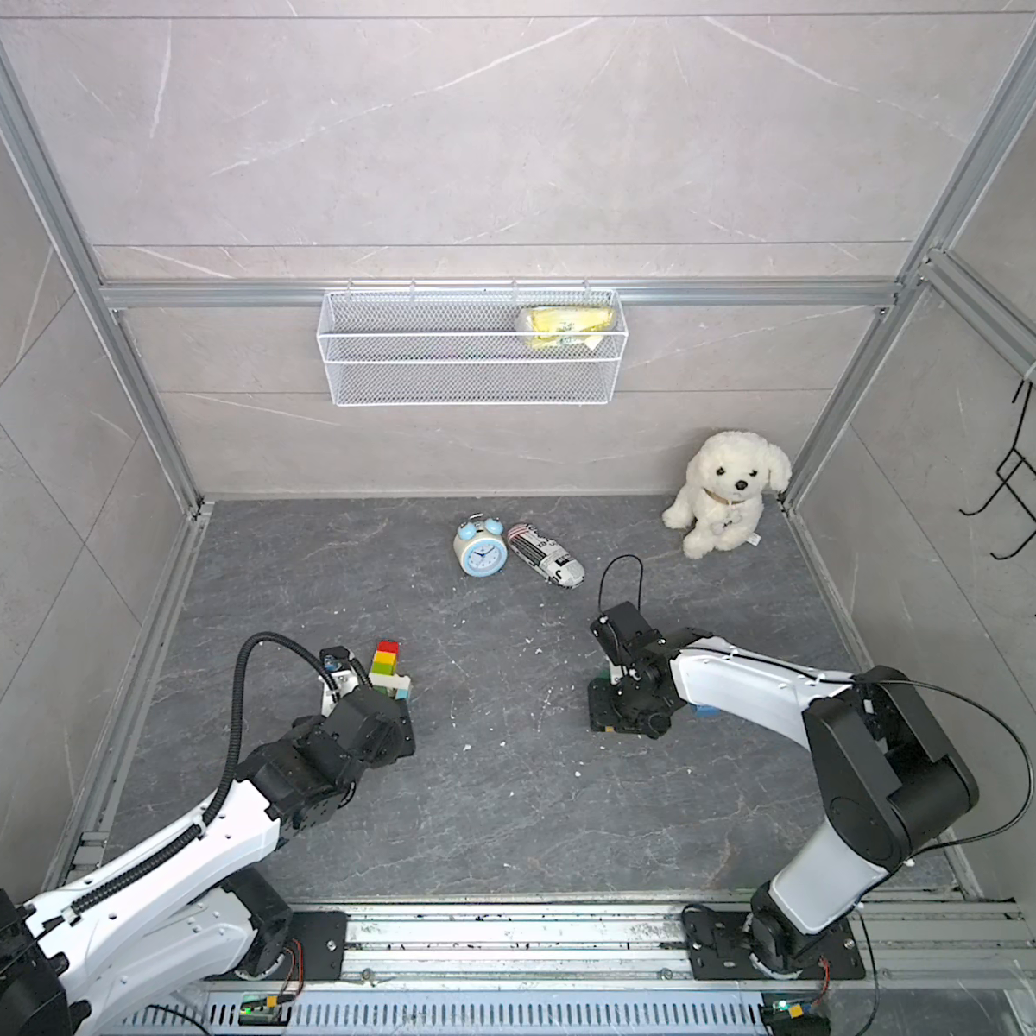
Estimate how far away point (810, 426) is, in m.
1.147
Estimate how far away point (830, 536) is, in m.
1.182
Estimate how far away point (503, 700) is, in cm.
95.6
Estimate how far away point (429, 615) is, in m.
1.060
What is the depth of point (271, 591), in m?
1.093
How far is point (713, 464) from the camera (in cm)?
102.5
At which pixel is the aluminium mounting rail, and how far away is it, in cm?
(607, 948), 76.2 cm
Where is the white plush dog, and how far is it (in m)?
(718, 501), 1.060 m
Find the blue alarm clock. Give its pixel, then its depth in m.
(481, 546), 1.065 m
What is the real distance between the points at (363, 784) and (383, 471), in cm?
59.5
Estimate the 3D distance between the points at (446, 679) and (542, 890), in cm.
32.2
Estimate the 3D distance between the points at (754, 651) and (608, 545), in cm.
30.1
